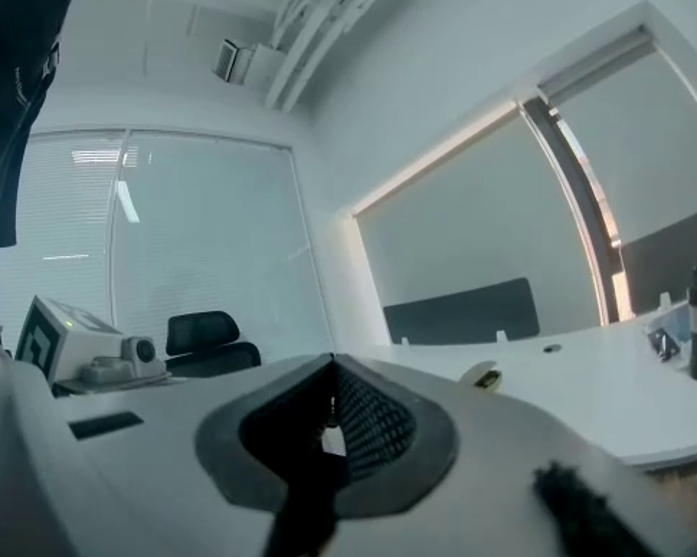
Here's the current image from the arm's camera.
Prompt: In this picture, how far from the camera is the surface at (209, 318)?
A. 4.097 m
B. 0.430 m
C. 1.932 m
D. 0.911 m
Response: D. 0.911 m

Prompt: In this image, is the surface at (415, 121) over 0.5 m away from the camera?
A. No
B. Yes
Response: B. Yes

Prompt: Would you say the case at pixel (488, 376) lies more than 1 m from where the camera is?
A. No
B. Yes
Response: A. No

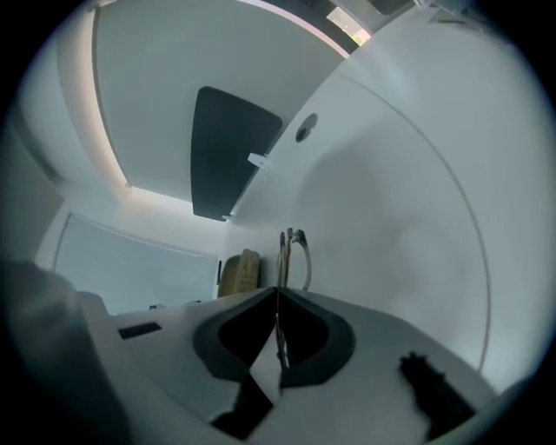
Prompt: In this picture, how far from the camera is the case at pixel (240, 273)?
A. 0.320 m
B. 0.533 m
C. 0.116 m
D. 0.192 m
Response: D. 0.192 m

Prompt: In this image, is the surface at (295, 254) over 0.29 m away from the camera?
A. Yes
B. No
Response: B. No

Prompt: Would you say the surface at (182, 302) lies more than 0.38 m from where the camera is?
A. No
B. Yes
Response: B. Yes

